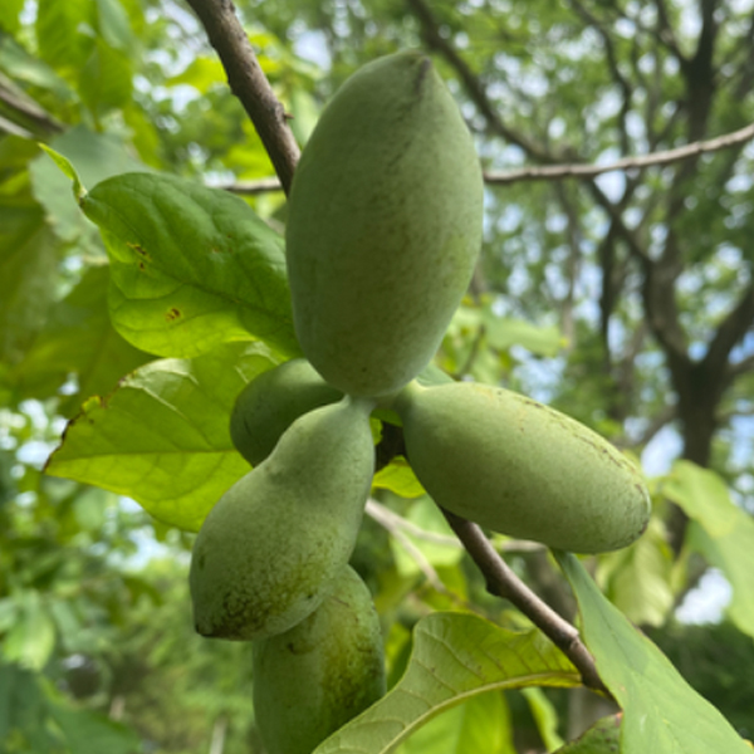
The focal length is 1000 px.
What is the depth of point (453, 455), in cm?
26.8
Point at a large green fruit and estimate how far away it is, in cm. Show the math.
Position in the image: (382, 225)
Opposite edges: (360, 393), (407, 52)
Size in pixels = √((407 − 360)² + (393 − 52)²) = 344 px
Actual size ≈ 8.5 cm
Distance = focal length × actual size ÷ size in pixels = 1000 × 8.5 ÷ 344 = 24.7 cm
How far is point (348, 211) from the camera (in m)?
0.241
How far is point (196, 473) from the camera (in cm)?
35.8
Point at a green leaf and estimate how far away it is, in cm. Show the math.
Position in the image: (163, 434)
Opposite edges: (83, 481), (274, 363)
Size in pixels = √((274 − 83)² + (481 − 363)²) = 225 px
Actual size ≈ 7.9 cm
Distance = focal length × actual size ÷ size in pixels = 1000 × 7.9 ÷ 225 = 35.1 cm
